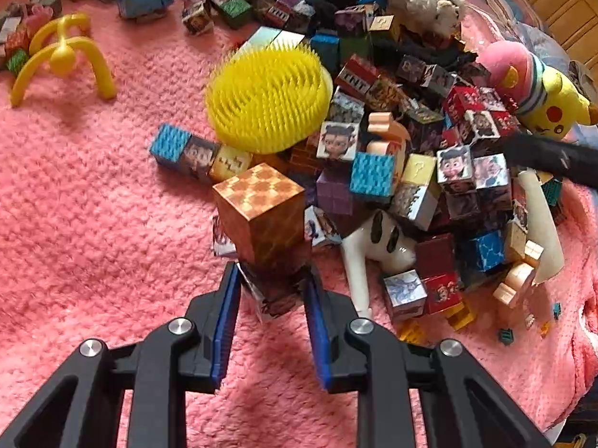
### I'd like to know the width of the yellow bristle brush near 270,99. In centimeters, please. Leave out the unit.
7.4

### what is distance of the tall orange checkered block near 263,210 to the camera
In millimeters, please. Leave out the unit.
77

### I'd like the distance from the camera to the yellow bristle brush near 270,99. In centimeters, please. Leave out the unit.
15.5

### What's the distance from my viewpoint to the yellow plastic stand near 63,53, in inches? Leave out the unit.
5.6

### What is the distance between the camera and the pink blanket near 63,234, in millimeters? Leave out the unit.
134

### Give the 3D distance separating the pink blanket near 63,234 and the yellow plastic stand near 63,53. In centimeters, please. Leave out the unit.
12.1

